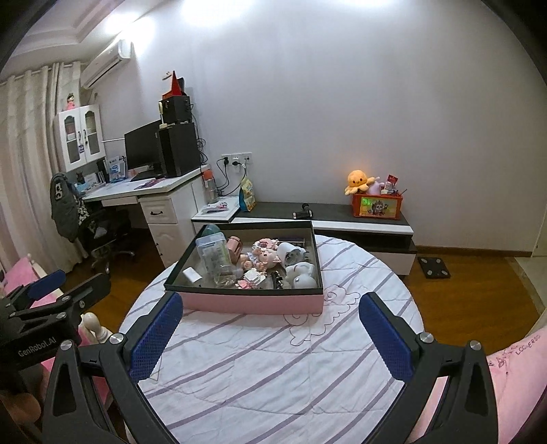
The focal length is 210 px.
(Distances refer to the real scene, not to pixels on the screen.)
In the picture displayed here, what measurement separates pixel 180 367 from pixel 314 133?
1.430 m

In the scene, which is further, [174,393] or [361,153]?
[361,153]

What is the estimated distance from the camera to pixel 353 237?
121.0 cm

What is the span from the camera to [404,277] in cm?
126.3

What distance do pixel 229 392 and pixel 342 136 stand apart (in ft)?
4.762

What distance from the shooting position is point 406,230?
108.3cm

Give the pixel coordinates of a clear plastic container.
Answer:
[214,254]

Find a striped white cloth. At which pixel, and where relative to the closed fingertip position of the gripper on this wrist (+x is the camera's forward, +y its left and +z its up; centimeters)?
(274, 359), offset (13.6, -0.6, -14.3)

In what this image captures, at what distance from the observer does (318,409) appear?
187mm

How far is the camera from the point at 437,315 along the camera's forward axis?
93.5 cm

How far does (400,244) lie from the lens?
114.6cm

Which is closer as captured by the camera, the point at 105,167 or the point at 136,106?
the point at 136,106

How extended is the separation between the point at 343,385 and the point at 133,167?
81.70 inches

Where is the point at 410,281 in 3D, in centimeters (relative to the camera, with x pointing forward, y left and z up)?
(122.7, -100.0, -33.6)

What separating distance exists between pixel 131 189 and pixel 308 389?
159.6 centimetres

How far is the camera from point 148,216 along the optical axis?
128.6 centimetres

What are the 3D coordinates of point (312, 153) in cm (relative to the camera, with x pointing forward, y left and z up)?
(136.4, -29.6, 55.6)

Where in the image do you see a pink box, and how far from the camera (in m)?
(253, 302), 0.329 m

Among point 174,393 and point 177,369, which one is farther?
point 177,369

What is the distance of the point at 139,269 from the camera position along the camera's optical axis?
1622mm

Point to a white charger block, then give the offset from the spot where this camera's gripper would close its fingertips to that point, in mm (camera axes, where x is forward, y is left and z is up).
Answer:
[192,274], offset (256, 150, -41)

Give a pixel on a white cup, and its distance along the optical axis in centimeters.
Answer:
[291,254], 42.9 centimeters

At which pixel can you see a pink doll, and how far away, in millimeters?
(263, 258), 425 millimeters
